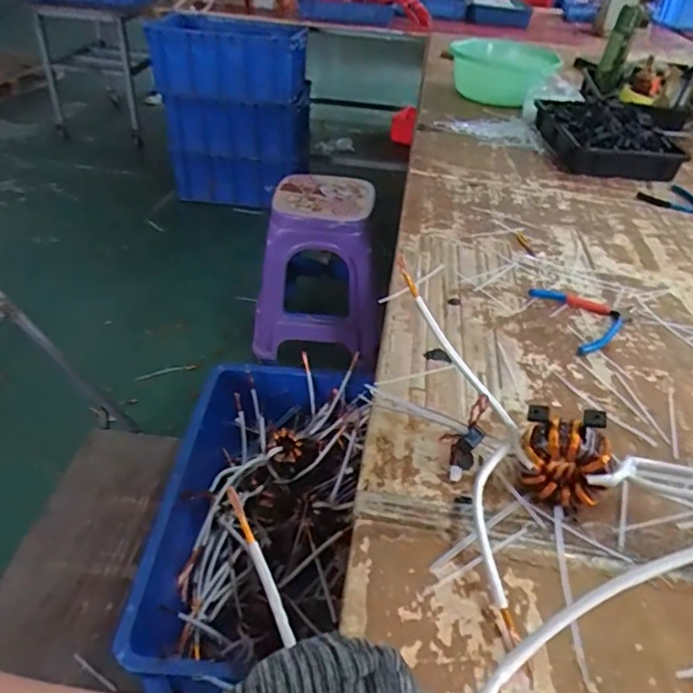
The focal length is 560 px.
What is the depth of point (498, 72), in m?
1.56
